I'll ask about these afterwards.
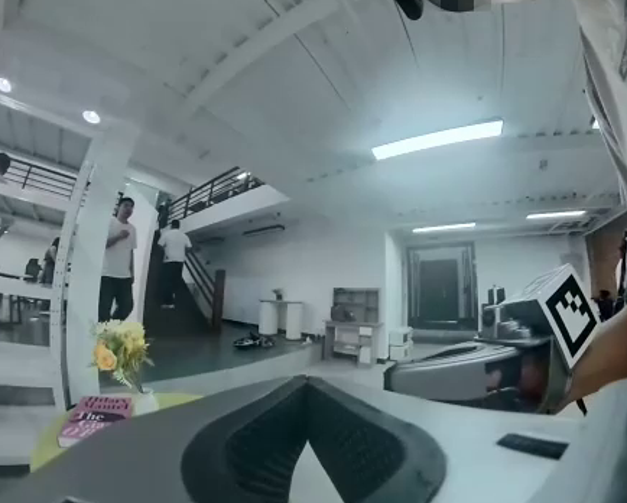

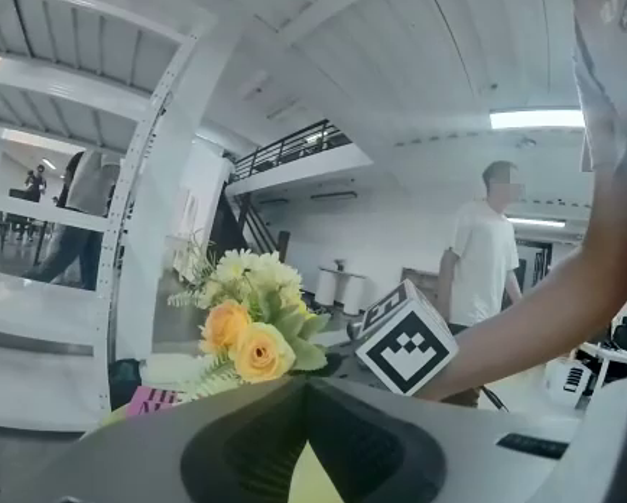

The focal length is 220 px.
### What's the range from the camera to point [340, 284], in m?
4.4

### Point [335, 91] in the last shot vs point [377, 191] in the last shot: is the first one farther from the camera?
no

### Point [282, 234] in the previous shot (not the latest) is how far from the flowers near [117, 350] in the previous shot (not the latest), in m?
4.7

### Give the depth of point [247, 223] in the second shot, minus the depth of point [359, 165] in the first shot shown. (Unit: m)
2.4

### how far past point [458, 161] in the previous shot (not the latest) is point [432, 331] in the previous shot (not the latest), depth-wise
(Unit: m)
2.8

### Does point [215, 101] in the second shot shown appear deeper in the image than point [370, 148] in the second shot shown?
yes

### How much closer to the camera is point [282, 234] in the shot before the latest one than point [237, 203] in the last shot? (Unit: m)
0.8

